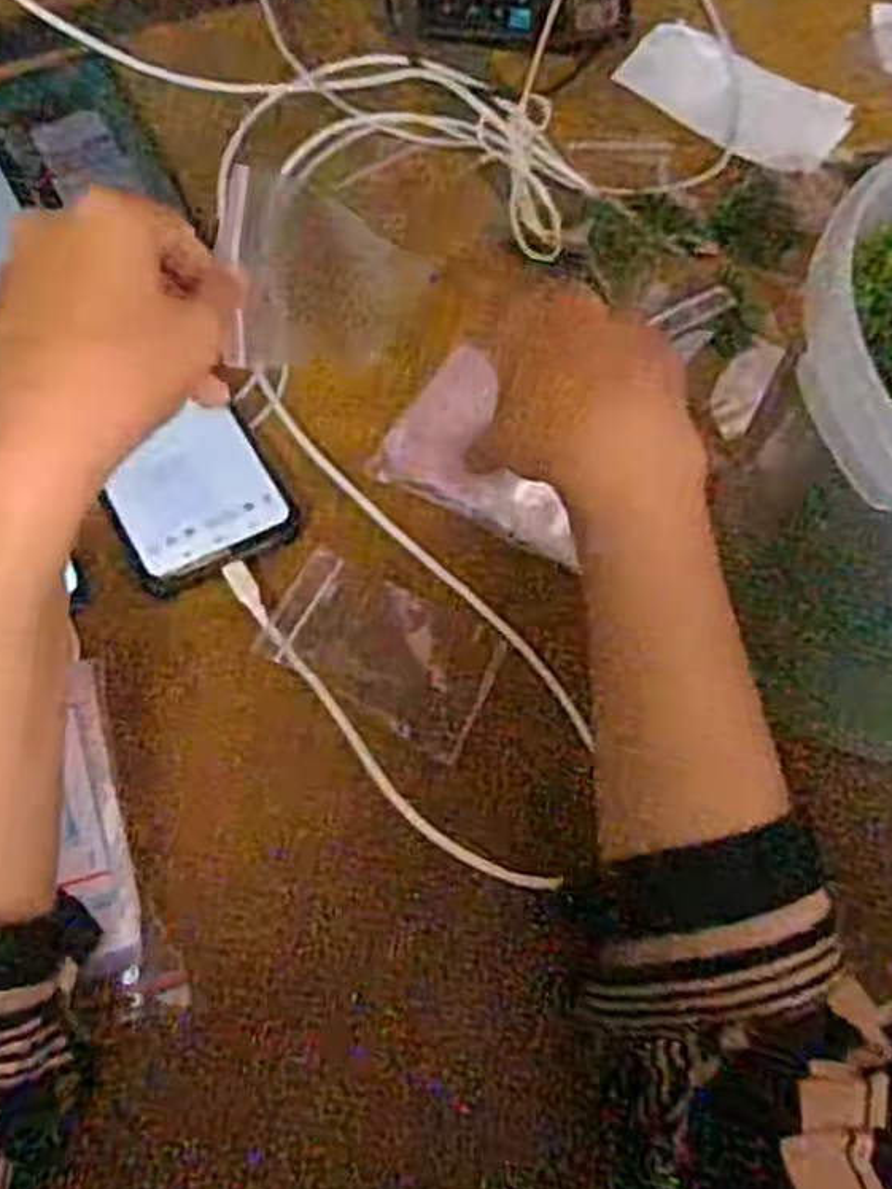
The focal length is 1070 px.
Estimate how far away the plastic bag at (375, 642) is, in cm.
47.6
